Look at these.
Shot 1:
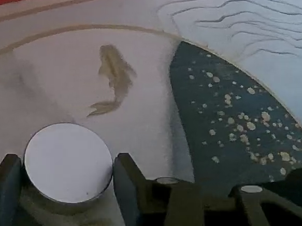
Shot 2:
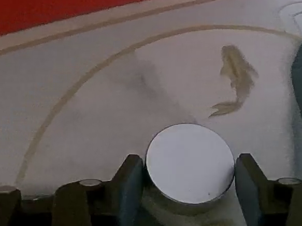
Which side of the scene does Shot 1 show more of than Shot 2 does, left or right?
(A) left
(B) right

B

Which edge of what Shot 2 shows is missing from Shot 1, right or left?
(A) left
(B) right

A

